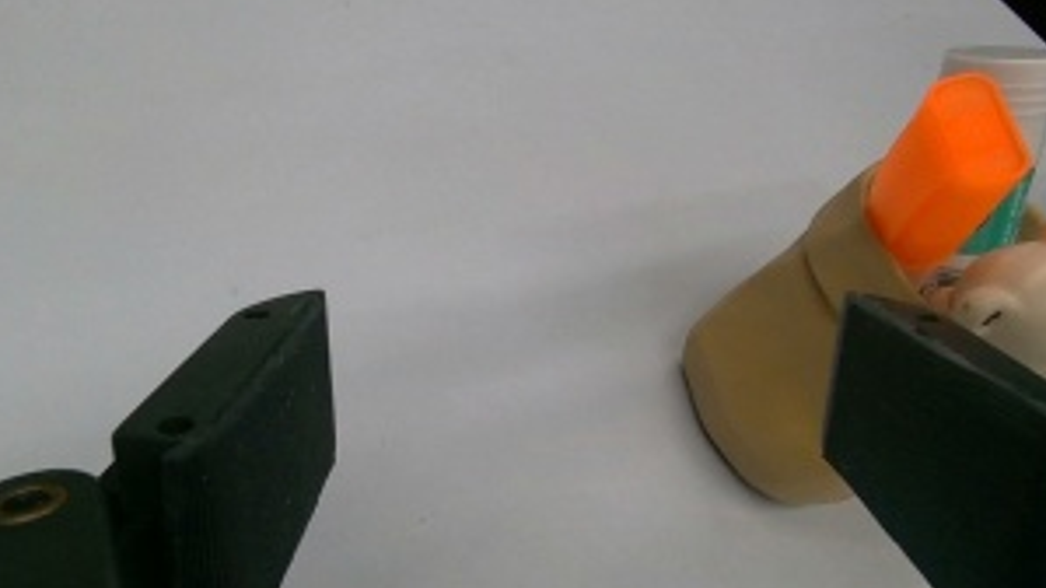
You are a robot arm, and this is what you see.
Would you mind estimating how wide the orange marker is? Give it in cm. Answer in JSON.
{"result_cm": 2.4}
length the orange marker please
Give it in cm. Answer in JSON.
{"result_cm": 3.8}
